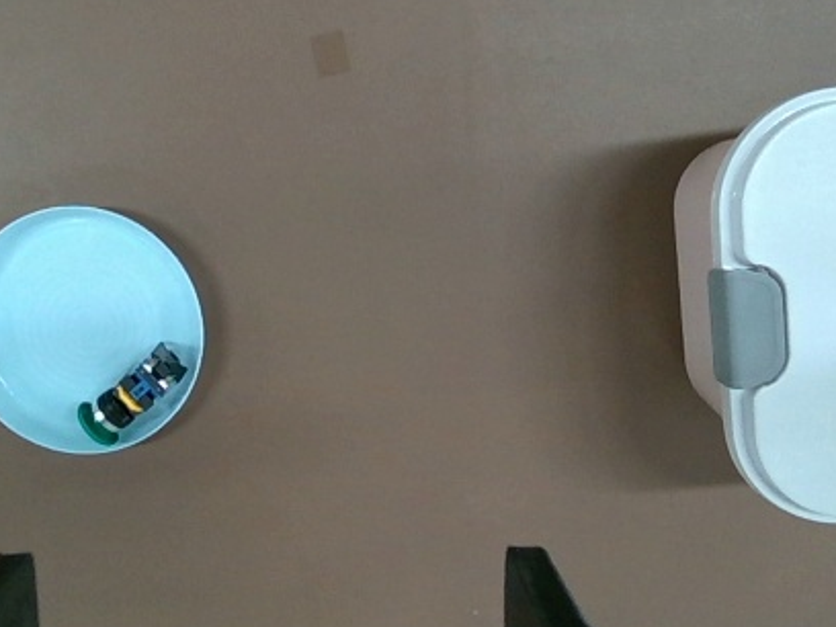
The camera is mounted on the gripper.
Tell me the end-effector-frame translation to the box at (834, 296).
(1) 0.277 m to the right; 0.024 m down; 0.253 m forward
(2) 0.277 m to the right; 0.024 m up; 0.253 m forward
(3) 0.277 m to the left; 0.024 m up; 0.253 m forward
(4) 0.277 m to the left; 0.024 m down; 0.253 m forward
(2) 0.277 m to the right; 0.024 m up; 0.253 m forward
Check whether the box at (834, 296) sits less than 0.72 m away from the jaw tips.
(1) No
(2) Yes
(2) Yes
